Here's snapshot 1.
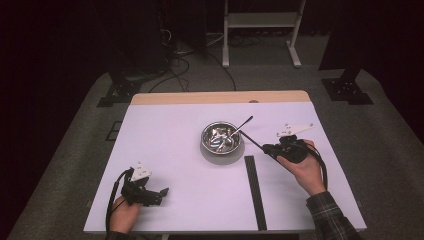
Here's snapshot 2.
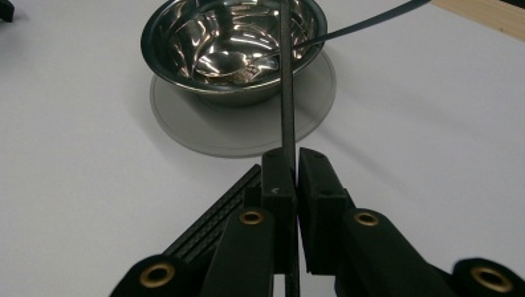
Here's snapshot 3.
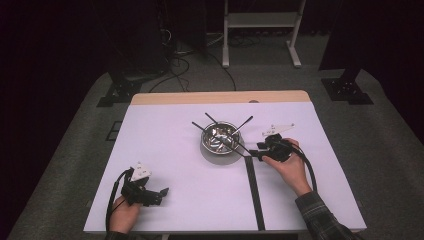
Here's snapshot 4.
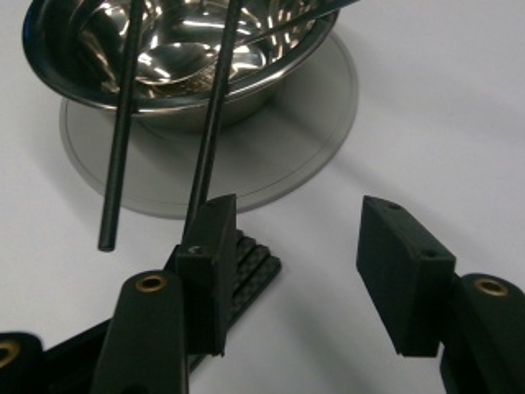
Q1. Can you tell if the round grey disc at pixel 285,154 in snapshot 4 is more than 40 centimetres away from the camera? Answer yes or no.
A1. No.

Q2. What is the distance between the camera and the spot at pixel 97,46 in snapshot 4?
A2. The spot at pixel 97,46 in snapshot 4 sits about 17.8 centimetres away.

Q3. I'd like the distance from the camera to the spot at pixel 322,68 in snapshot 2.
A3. It's 25.4 centimetres away.

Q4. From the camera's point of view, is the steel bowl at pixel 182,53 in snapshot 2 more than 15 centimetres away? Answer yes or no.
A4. Yes.

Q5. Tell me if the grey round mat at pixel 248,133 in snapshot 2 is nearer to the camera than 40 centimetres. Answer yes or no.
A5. Yes.

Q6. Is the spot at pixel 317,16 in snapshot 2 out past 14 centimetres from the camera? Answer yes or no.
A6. Yes.

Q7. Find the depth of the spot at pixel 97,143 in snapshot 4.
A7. I'd estimate 17.9 centimetres.

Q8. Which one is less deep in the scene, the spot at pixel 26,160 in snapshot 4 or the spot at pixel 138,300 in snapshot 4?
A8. The spot at pixel 138,300 in snapshot 4.

